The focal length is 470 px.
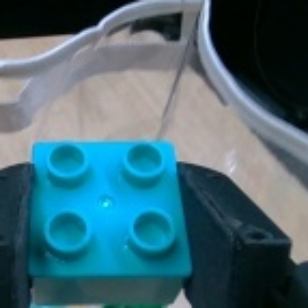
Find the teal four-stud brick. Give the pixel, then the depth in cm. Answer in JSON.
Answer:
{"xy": [109, 218], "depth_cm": 9.6}

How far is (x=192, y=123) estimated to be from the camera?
0.58 m

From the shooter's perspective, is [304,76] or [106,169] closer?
[106,169]

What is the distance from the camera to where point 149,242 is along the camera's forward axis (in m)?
0.10

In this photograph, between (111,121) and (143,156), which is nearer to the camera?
(143,156)

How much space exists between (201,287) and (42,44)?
0.58 meters

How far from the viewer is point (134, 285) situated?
94 millimetres

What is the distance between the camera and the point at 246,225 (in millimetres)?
81

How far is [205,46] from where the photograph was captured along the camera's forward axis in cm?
28.6

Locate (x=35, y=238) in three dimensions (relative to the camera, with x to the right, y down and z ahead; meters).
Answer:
(-0.024, 0.017, 0.091)

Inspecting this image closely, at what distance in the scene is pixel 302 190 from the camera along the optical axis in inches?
21.33

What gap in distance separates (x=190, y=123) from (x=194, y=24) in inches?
10.16

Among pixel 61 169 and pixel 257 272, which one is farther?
pixel 61 169

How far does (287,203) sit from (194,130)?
0.13m

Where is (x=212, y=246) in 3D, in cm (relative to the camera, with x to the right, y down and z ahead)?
(1.0, 1.6, 8.4)

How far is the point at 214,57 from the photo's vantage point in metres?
0.28

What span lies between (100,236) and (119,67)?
26.2 centimetres

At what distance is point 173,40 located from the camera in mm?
346
